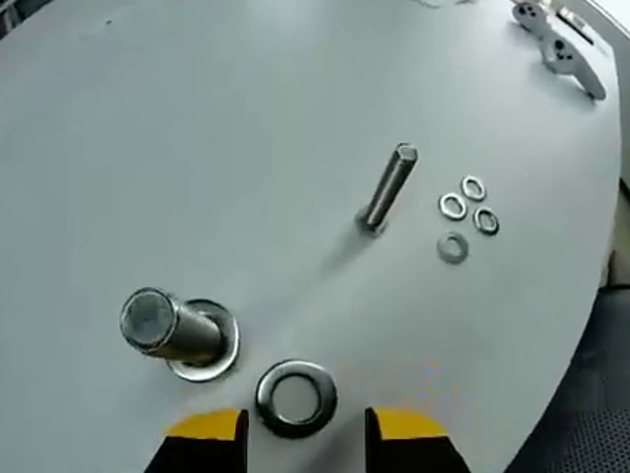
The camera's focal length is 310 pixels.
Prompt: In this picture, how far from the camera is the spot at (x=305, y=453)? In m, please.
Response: I'd say 0.115 metres.

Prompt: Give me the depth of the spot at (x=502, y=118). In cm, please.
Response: I'd say 22.5 centimetres.

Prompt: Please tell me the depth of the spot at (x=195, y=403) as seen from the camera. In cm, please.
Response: 12.0 centimetres from the camera.

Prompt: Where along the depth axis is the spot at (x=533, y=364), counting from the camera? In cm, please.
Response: I'd estimate 13.9 centimetres.

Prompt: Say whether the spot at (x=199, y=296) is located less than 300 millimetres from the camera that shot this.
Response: Yep

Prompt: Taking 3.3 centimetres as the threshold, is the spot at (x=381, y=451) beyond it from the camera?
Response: Yep

